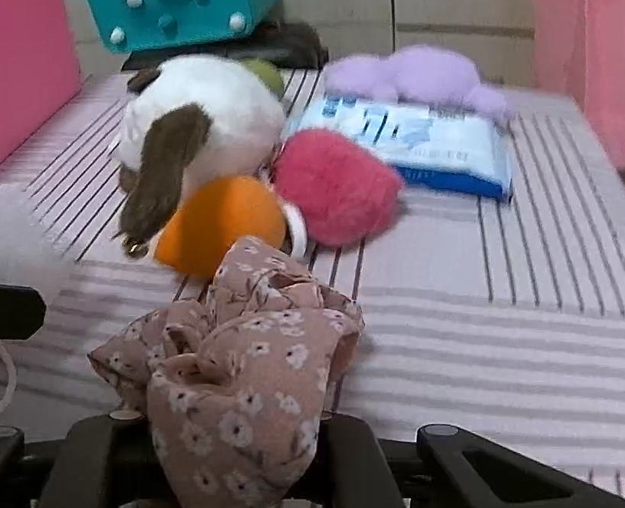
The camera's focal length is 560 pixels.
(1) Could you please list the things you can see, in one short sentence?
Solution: I can see several soft toys, a packet, a piece of fabric, a teal container and a gripper on a striped cloth.
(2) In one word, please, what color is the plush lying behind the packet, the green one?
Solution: Purple
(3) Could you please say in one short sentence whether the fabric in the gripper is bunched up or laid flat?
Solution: The fabric is bunched up.
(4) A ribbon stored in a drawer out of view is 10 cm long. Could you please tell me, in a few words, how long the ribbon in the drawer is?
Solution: It is 10 cm long.
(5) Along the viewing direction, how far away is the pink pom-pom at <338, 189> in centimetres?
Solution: 23.7
